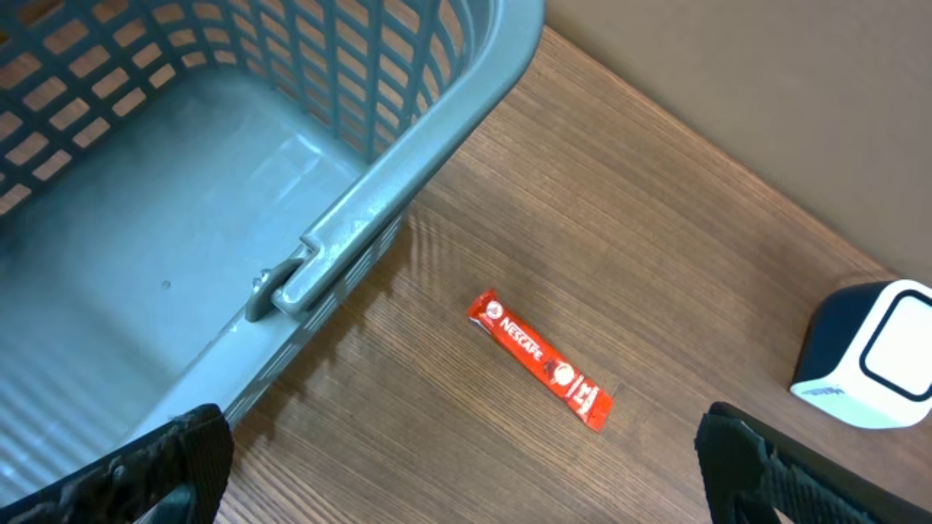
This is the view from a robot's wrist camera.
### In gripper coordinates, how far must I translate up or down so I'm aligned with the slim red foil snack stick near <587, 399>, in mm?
221mm down

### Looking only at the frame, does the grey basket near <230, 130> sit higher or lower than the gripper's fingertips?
Higher

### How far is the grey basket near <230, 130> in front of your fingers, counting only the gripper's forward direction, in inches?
13.5in

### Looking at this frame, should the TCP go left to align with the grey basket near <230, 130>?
Yes

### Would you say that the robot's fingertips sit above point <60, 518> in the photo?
Yes

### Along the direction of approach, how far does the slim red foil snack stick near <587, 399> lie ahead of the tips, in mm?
253mm

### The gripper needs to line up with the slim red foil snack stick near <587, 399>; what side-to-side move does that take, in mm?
107mm right

